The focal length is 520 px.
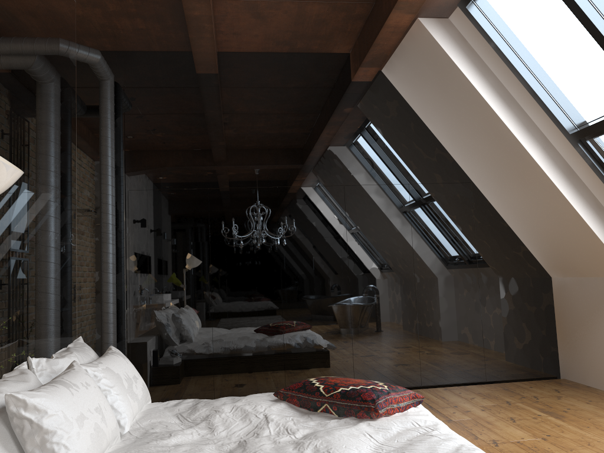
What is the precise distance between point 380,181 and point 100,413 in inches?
144

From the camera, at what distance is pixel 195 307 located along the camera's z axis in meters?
4.89

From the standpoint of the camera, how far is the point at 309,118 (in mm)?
5201

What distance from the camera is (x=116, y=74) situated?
5.01 metres

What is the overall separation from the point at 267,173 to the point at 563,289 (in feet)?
10.3

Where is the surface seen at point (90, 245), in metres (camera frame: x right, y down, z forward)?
(-1.95, 0.18, 4.82)

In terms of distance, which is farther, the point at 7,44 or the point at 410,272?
the point at 410,272

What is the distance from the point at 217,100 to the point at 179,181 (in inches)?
34.6

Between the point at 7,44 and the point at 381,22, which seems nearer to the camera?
the point at 7,44

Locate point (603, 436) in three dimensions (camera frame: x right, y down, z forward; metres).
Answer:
(1.96, 1.37, 3.41)

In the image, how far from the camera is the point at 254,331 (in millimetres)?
4928

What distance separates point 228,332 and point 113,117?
225 centimetres

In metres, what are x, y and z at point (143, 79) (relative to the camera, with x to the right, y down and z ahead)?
(-1.53, -1.41, 5.04)

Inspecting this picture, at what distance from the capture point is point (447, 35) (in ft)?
14.0

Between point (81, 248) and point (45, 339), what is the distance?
5.55 feet

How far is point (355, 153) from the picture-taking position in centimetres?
522

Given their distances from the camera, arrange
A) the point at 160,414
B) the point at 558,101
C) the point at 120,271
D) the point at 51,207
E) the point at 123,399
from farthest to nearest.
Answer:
the point at 120,271
the point at 558,101
the point at 51,207
the point at 160,414
the point at 123,399

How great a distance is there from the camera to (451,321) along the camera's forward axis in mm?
5169

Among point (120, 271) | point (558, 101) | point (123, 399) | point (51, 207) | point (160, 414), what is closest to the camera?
point (123, 399)

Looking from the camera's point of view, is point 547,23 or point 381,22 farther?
point 381,22

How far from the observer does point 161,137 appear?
5.00 metres

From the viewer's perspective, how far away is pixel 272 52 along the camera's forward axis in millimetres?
5222

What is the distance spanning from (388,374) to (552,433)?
174cm
